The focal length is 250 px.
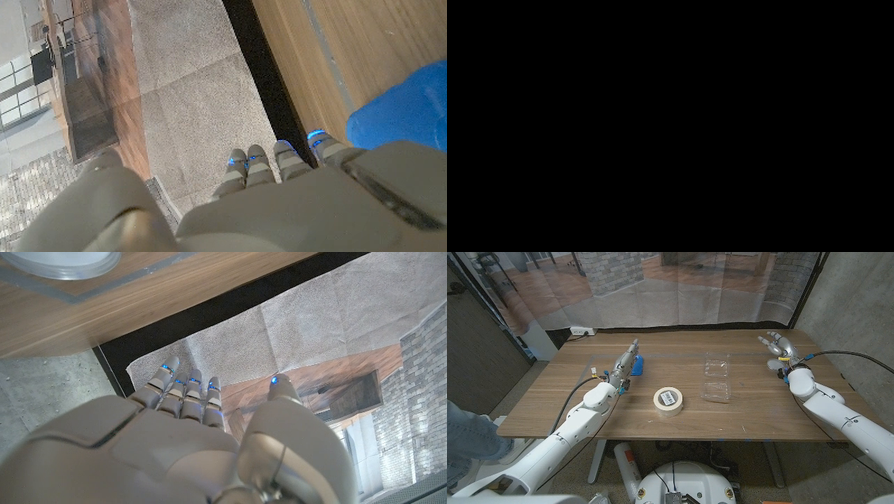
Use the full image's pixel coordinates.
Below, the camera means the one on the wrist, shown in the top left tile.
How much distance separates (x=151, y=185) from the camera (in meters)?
0.509

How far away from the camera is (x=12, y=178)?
541 mm

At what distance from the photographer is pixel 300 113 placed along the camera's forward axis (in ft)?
1.599

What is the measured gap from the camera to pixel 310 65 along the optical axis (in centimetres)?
36.5

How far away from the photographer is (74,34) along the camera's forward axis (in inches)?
22.19

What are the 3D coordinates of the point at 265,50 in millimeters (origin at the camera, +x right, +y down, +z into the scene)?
(87, -151, 556)

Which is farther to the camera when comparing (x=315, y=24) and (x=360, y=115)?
(x=315, y=24)

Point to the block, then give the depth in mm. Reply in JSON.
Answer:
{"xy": [437, 121], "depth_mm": 146}

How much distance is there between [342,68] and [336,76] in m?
0.019

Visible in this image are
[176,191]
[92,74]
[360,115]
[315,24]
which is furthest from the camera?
[92,74]

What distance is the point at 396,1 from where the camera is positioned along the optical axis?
17.8 cm

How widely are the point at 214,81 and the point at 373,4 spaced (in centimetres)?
34.6

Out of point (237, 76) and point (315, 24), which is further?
point (237, 76)

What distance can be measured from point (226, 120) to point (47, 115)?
0.431m

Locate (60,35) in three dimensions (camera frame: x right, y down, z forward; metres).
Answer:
(-0.405, -0.208, 0.567)

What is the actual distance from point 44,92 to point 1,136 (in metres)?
0.154

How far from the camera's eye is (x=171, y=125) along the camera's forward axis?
1.698 ft

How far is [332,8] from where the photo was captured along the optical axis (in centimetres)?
25.7
